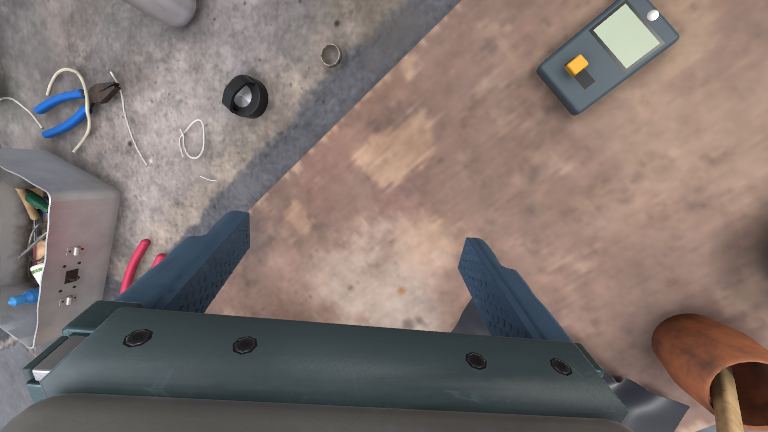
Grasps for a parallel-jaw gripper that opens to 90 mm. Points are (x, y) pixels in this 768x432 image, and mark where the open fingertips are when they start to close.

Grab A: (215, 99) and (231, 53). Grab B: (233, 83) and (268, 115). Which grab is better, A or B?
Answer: B

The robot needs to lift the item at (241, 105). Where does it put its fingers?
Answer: [[236, 118], [258, 75]]

